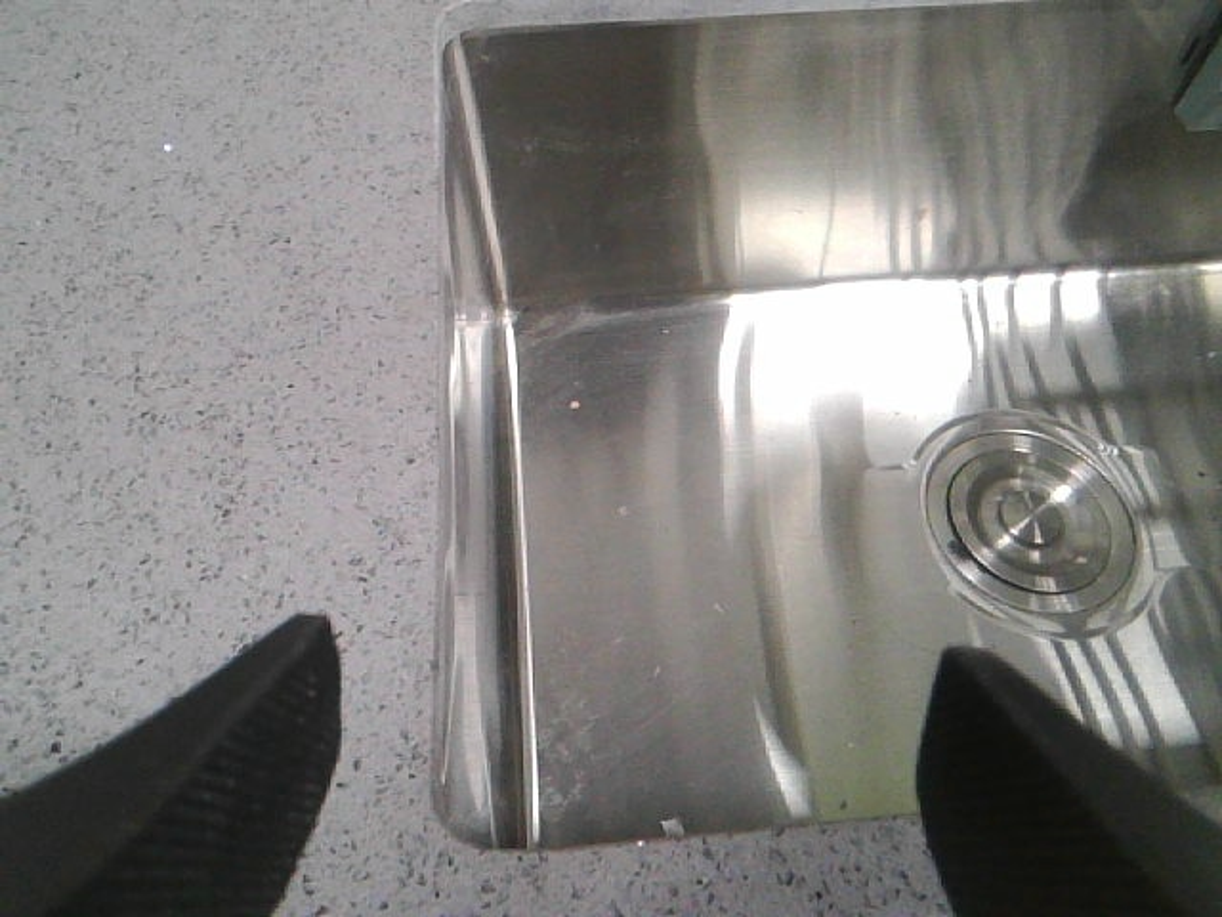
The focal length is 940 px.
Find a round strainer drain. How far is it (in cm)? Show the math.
Location: (1037, 535)
Edges: (928, 522), (1133, 522)
Size in the image = 1133 − 928 = 205 px
Physical size ≈ 11.0 cm
Depth = focal length × physical size / size in the image = 940 × 11.0 / 205 = 50.4 cm
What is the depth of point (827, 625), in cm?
47.1
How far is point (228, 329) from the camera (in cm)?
31.6
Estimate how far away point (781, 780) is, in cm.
43.4
